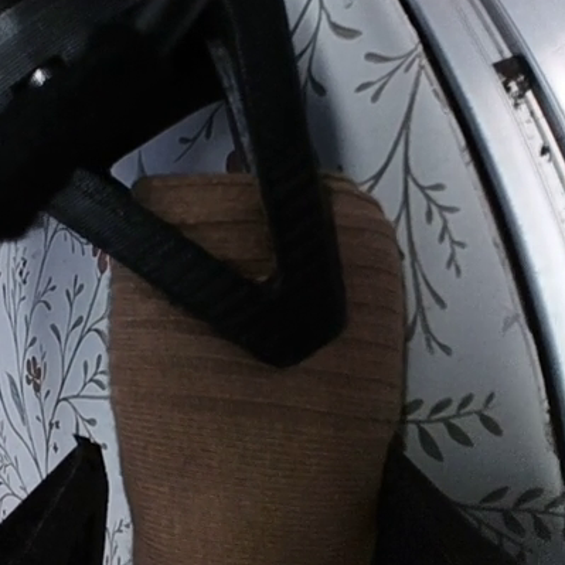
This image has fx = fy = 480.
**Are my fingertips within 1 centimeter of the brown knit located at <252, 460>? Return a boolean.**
False

